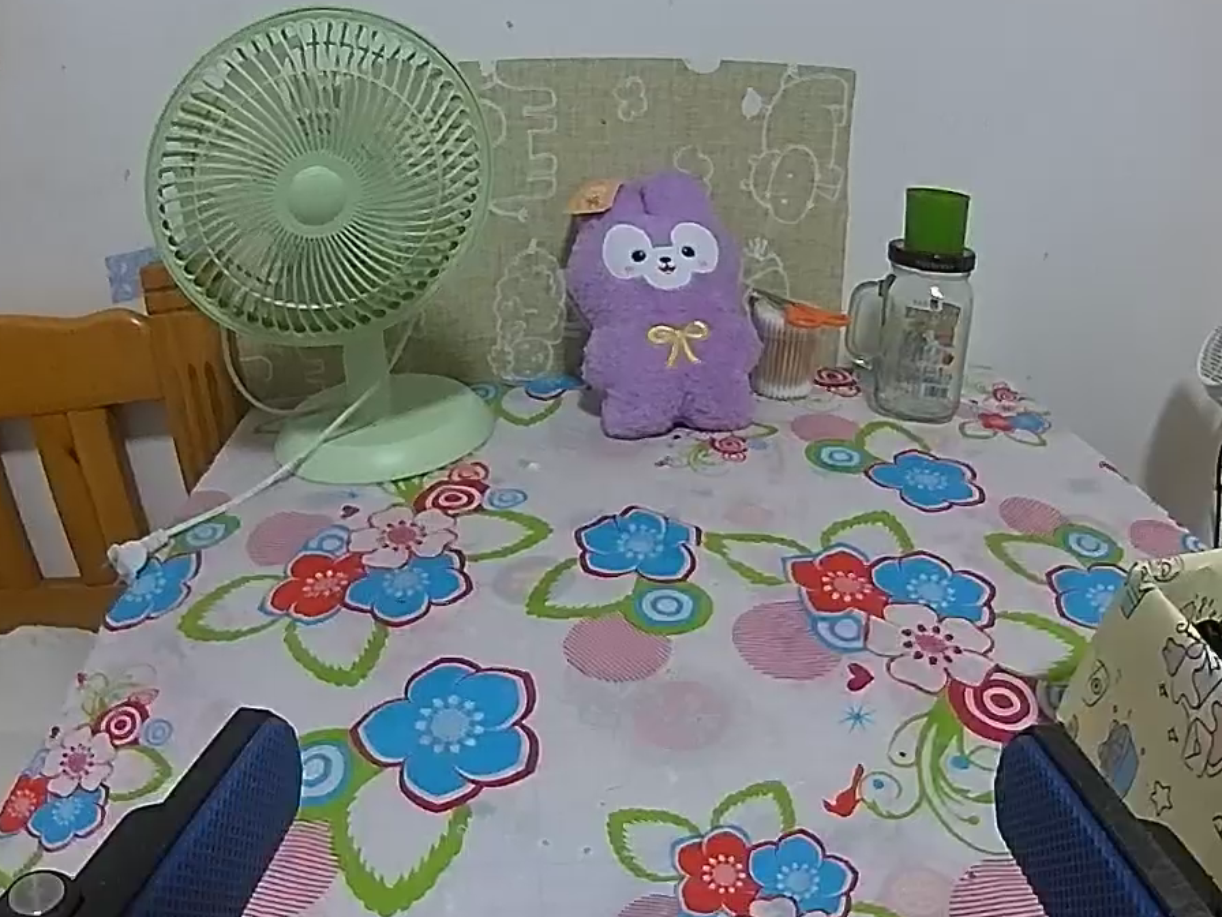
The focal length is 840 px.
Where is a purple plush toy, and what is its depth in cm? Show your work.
Position in the image: (652, 272)
Opposite edges: (588, 320), (742, 293)
Size in pixels = √((742 − 588)² + (320 − 293)²) = 156 px
Actual size ≈ 12.2 cm
Depth = focal length × actual size ÷ size in pixels = 840 × 12.2 ÷ 156 = 65.7 cm
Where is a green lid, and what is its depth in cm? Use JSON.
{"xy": [933, 210], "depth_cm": 60.1}
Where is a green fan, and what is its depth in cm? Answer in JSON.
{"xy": [319, 161], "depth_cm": 43.2}
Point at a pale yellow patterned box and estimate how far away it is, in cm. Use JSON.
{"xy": [1161, 715], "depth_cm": 26.4}
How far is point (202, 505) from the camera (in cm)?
53.8
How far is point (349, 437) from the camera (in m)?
0.59
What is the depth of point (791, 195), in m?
0.71
